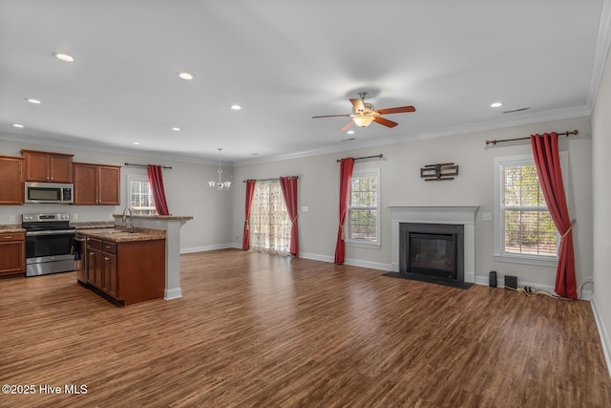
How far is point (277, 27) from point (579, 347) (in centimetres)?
413

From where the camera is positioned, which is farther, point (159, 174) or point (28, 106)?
point (159, 174)

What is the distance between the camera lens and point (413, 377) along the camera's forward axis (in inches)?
97.7

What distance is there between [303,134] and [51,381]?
5.20 meters

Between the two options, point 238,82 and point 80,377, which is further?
point 238,82

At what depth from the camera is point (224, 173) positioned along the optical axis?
10.1 m

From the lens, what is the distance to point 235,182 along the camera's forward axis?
10281mm

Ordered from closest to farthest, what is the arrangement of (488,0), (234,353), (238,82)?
(488,0) → (234,353) → (238,82)

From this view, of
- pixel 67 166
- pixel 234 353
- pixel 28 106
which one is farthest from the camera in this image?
pixel 67 166

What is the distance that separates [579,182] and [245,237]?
26.1ft

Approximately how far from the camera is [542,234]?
194 inches

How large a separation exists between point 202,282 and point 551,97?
20.0 feet

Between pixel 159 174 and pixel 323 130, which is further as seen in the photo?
pixel 159 174

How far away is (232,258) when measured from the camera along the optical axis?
8.12 metres

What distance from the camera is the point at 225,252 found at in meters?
9.16

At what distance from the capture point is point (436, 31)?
2.61 meters

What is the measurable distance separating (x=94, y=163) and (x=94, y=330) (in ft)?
17.0

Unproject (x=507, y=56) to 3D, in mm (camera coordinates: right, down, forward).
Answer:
(2026, -1475, 3082)

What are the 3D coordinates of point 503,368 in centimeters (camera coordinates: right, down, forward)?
(170, 141, 264)

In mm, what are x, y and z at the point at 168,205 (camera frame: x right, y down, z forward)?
(-3902, 54, 8750)

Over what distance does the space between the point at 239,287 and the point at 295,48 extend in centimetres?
387

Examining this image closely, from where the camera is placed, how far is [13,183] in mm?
6070

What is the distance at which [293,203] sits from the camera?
839 cm
